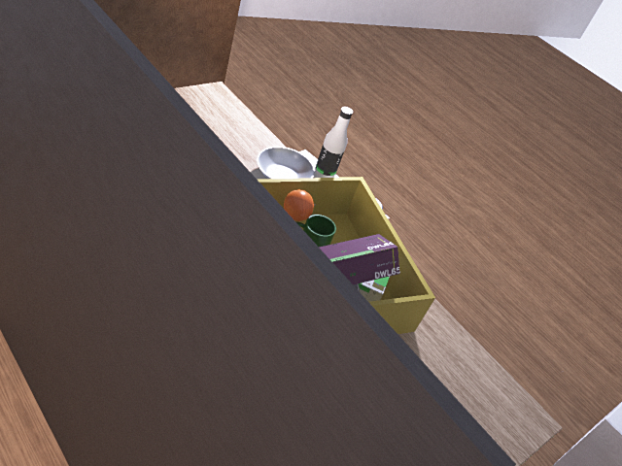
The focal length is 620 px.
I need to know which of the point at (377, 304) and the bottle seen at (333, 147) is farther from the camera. bottle seen at (333, 147)
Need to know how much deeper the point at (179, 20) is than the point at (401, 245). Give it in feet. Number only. 1
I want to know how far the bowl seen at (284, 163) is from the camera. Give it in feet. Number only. 6
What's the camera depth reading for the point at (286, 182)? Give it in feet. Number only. 5
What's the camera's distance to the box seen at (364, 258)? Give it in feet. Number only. 4
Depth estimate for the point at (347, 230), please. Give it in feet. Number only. 5
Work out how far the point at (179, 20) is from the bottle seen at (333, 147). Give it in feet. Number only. 2
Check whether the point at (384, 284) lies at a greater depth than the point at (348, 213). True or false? False
